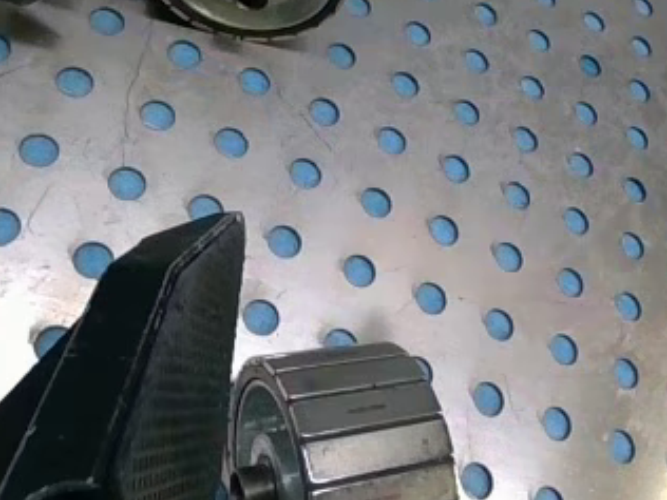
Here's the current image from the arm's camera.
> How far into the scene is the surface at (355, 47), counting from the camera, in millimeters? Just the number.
173
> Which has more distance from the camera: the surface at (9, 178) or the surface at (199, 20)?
surface at (199, 20)
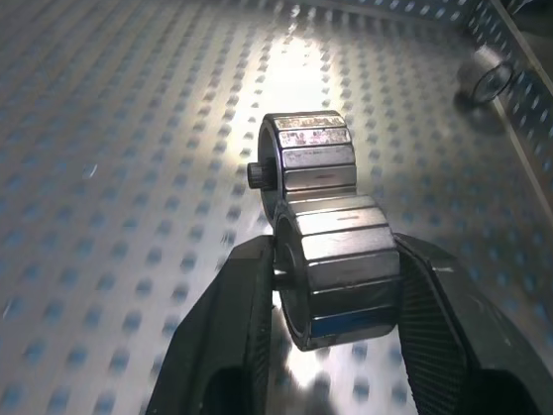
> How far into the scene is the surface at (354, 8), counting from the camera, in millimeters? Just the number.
352
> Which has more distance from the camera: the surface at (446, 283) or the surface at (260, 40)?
surface at (260, 40)
